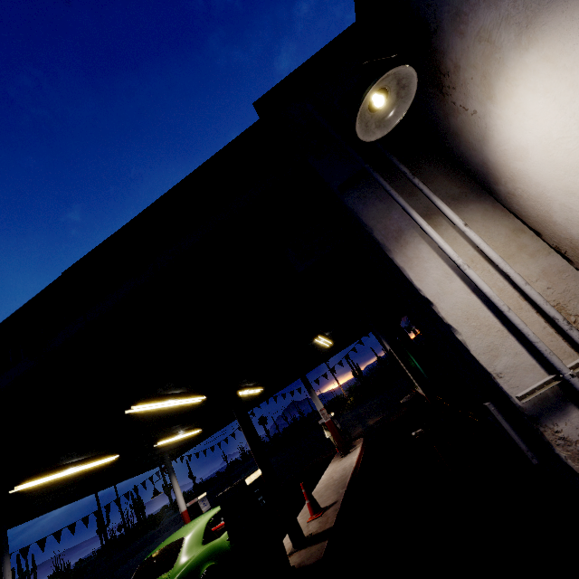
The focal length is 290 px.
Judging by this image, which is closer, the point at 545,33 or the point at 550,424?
the point at 545,33

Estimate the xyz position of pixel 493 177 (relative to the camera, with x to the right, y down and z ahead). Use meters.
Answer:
(1.52, -0.83, 2.15)

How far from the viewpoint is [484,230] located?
224 cm

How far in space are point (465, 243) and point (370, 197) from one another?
2.85 ft

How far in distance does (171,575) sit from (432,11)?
778cm

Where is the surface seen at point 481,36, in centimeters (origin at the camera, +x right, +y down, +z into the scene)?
(105, -139, 159)

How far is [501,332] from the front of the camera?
6.67 ft

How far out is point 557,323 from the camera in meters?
1.86

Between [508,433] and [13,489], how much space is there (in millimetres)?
9948

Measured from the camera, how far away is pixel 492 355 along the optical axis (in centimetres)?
201

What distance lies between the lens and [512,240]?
216 cm

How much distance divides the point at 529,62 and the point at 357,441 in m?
13.6

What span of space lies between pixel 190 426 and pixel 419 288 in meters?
13.1

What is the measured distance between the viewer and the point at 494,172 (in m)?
2.11

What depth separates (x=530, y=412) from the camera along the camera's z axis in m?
1.87

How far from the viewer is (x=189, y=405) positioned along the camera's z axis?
963 centimetres

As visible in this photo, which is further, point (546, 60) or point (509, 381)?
point (509, 381)

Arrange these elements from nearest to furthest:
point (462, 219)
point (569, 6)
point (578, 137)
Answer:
point (569, 6), point (578, 137), point (462, 219)

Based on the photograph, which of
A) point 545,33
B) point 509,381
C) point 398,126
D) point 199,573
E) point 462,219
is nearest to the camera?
point 545,33

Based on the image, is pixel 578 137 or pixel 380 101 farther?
pixel 380 101

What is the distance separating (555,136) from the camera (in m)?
1.57

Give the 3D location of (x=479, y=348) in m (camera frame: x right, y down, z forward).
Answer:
(1.34, 0.42, 2.05)

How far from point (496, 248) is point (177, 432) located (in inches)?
526
